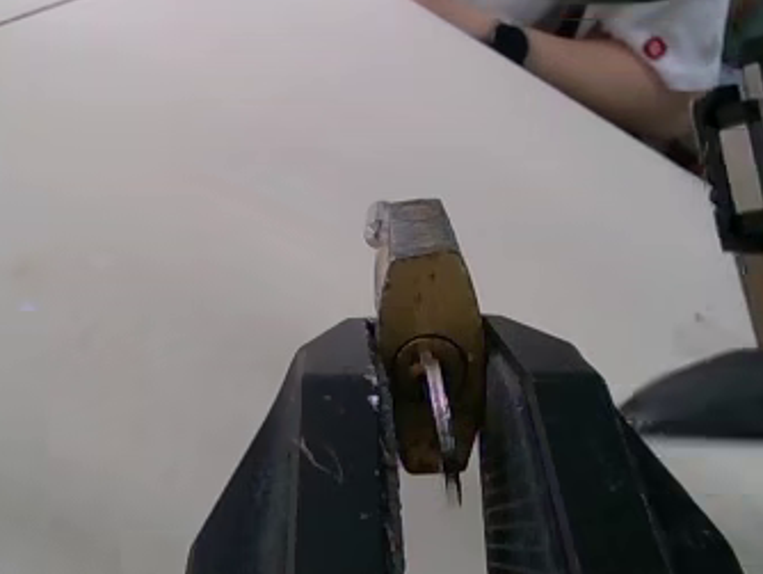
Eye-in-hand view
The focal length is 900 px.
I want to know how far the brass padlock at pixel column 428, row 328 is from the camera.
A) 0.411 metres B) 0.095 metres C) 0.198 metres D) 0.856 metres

B) 0.095 metres

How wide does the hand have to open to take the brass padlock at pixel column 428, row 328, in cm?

1.1 centimetres

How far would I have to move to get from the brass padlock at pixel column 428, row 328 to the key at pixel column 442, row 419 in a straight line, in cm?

1.0 centimetres

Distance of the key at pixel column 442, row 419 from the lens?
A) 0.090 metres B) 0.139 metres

A) 0.090 metres

